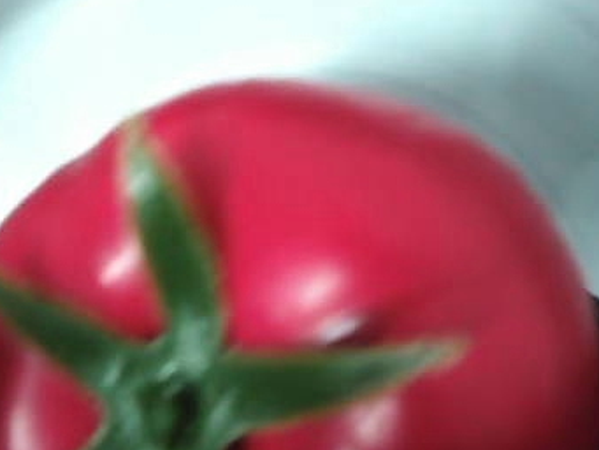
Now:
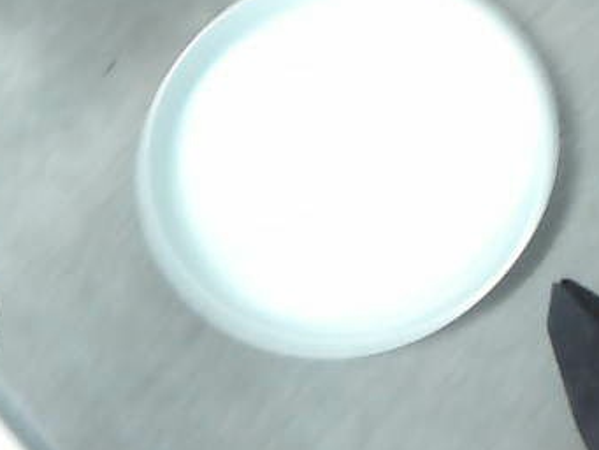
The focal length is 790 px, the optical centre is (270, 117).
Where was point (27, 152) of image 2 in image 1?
out of view
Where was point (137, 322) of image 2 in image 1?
out of view
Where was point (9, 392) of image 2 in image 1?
out of view
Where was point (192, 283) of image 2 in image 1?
out of view
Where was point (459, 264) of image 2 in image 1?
out of view
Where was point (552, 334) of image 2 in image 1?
on the gripper
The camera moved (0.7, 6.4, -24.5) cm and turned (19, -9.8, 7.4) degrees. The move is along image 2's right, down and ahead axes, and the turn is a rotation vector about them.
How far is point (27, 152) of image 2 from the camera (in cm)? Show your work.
Match in image 1: out of view, so can't triangulate
Depth by eye ≈ 41.8 cm
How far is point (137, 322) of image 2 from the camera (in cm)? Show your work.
Match in image 1: out of view, so can't triangulate
Depth by eye ≈ 36.3 cm
